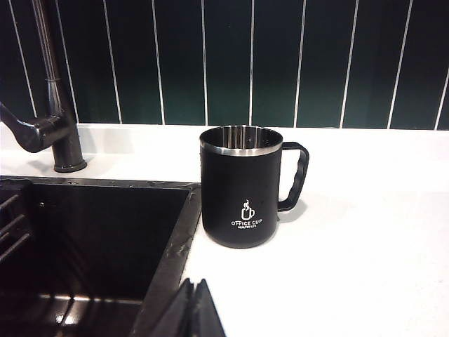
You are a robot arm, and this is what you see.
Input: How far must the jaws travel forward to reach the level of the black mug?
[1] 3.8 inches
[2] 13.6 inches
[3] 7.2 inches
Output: [3]
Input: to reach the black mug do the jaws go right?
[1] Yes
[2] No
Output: [1]
